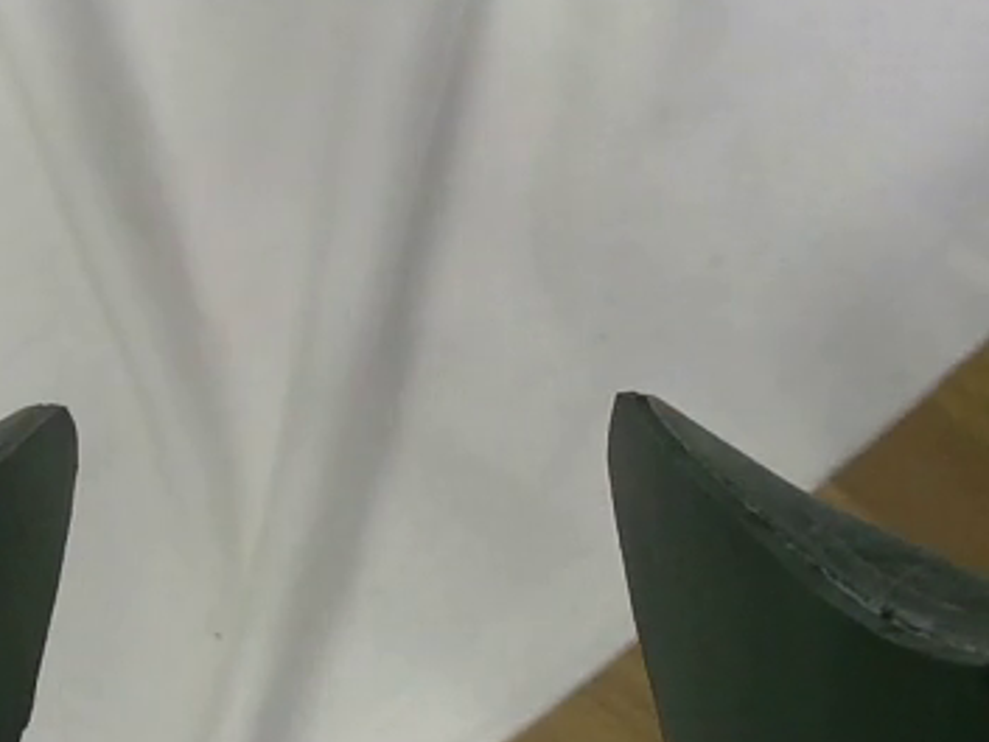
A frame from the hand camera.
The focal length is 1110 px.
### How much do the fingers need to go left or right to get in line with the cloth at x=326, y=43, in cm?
left by 0.6 centimetres

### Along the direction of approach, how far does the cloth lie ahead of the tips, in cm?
roughly 12.0 centimetres

